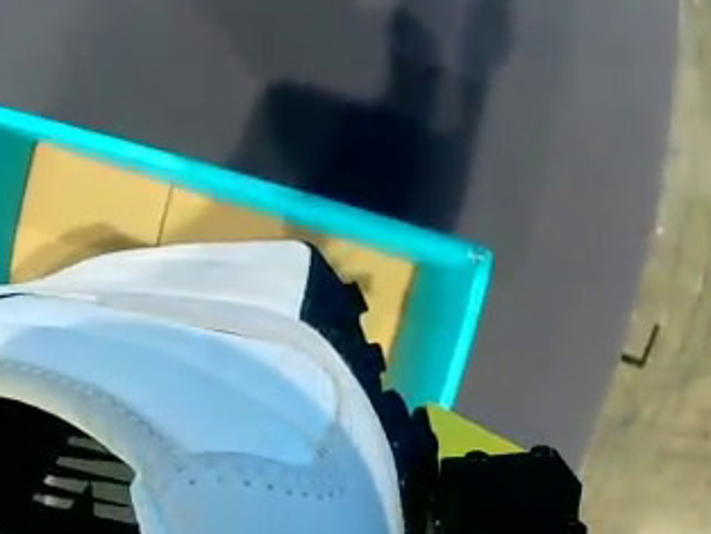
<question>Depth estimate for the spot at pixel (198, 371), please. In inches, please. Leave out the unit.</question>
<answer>2.8</answer>
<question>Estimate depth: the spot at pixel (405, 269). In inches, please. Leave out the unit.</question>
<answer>15.7</answer>
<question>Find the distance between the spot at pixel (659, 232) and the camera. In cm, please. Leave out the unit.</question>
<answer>128.5</answer>
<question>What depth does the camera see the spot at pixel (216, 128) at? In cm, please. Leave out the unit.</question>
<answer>37.4</answer>
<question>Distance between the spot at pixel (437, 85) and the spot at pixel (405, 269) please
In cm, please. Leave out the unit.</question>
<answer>16.1</answer>
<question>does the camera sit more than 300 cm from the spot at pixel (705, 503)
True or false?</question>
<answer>False</answer>
